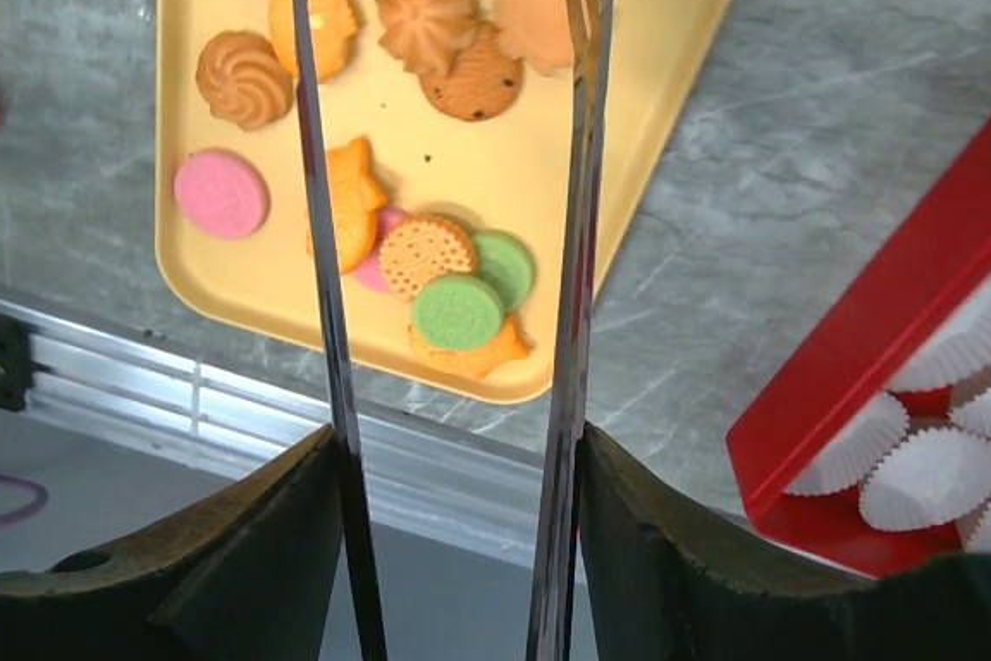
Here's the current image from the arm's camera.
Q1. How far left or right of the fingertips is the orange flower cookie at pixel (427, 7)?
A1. 1.9 cm left.

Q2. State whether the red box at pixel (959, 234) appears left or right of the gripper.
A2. Right.

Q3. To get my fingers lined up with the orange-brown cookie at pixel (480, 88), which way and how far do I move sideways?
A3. 0.2 cm right.

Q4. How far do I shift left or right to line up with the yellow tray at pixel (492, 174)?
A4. 0.8 cm right.

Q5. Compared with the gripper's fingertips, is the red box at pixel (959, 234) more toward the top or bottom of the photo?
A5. Top.

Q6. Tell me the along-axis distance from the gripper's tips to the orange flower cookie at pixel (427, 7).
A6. Approximately 19.4 cm.

